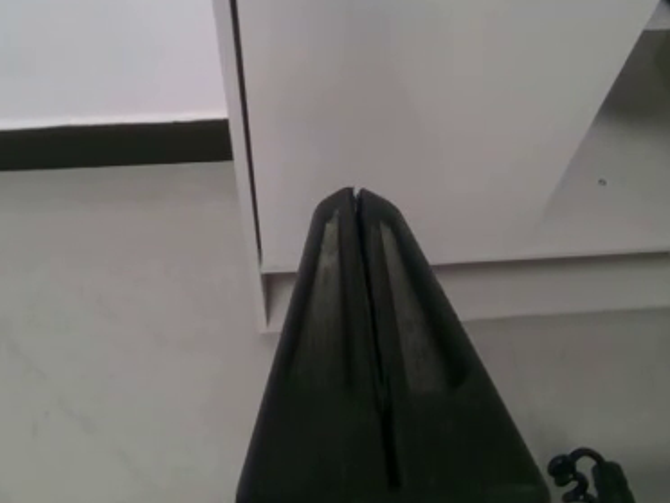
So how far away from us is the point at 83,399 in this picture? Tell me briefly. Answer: I'd say 0.635 m.
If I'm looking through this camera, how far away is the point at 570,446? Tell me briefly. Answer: Around 0.649 m.
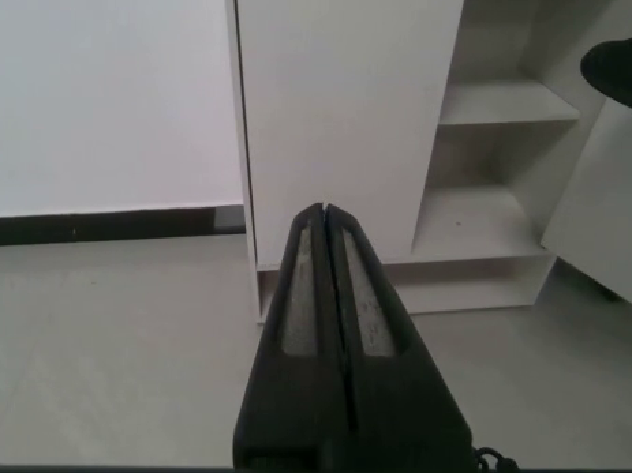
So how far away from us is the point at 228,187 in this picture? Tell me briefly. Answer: I'd say 0.951 m.
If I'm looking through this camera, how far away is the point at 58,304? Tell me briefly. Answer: Around 0.840 m.
